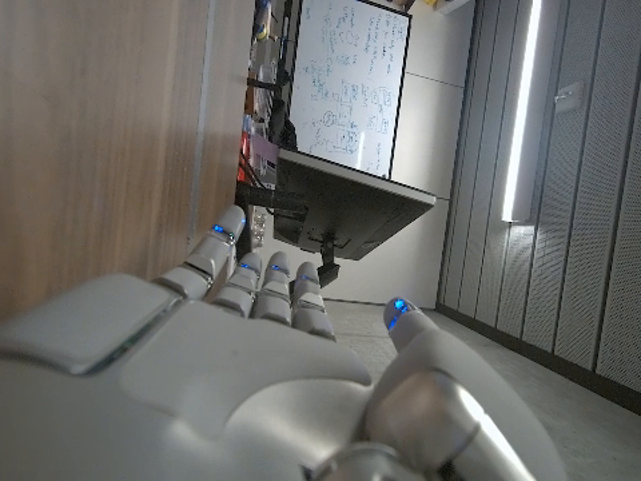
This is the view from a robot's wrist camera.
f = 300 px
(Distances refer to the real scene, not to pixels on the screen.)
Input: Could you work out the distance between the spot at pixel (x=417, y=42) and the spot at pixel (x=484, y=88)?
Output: around 0.63 m
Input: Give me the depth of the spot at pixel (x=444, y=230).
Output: around 2.48 m
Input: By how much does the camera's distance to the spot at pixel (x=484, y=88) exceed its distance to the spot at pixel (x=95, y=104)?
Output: around 2.09 m
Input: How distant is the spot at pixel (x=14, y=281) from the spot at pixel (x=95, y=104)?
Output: around 0.07 m
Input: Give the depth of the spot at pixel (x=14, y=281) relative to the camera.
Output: around 0.09 m
